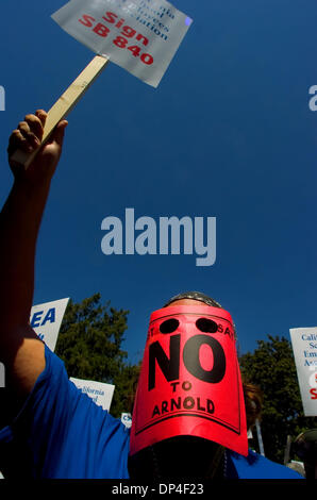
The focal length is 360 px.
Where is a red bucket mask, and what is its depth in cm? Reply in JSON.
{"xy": [189, 380], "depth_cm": 97.6}
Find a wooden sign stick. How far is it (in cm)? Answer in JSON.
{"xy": [65, 105], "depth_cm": 95.8}
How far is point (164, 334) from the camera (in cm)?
107.5
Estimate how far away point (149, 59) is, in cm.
124.6
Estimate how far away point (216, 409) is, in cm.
94.4
